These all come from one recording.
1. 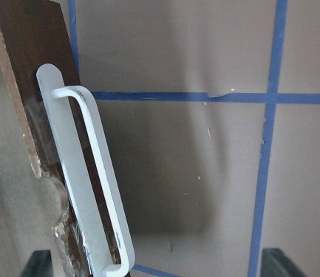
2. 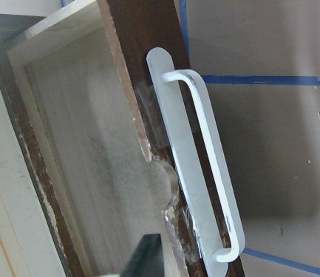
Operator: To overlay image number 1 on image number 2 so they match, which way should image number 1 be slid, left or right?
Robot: Right
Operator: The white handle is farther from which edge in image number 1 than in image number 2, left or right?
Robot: Right
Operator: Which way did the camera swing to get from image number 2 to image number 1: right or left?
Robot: Right
